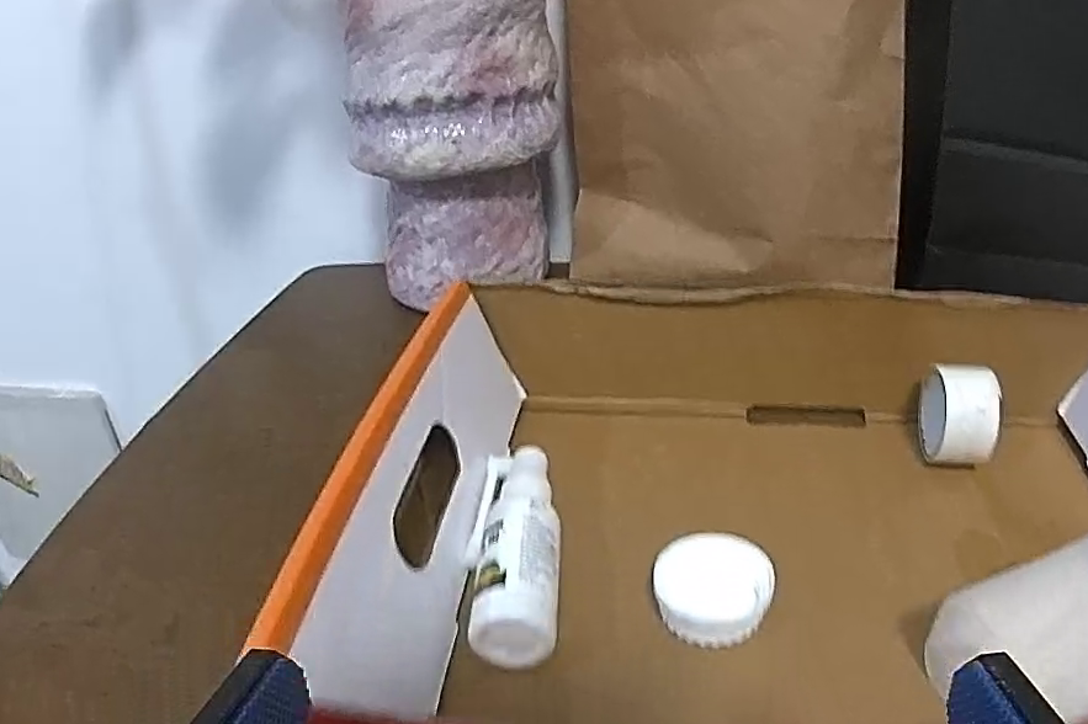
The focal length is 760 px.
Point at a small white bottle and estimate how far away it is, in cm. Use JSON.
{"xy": [510, 617], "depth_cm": 22.8}
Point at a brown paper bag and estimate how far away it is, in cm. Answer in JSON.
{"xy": [737, 16], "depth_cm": 38.5}
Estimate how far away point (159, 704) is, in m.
0.22
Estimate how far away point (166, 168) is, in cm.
53.7
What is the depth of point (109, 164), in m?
0.54
